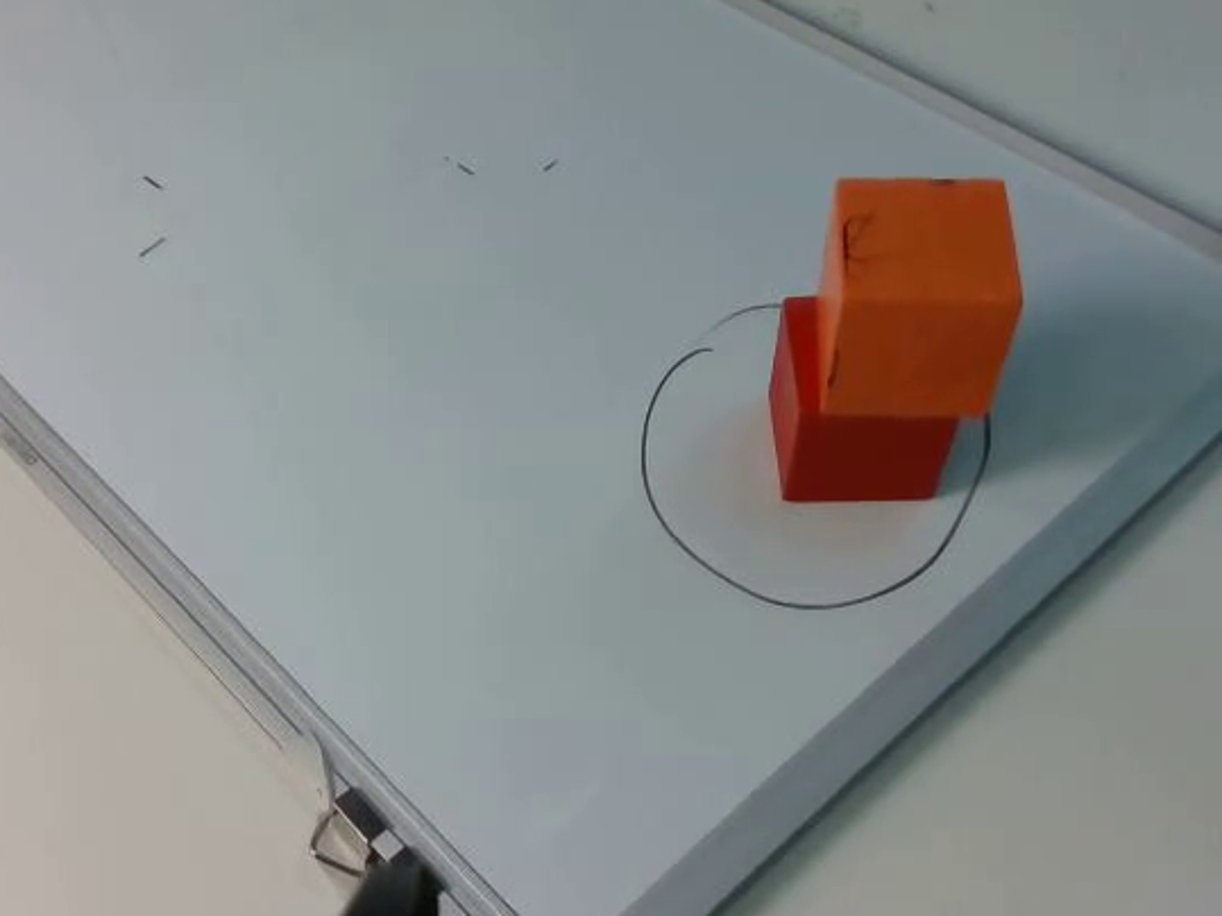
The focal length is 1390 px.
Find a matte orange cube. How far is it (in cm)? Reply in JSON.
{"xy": [921, 270], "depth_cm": 40.0}
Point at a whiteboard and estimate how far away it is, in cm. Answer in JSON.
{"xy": [348, 275], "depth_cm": 56.7}
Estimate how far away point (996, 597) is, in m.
0.454
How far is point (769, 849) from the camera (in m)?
0.410
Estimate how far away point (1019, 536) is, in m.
0.467
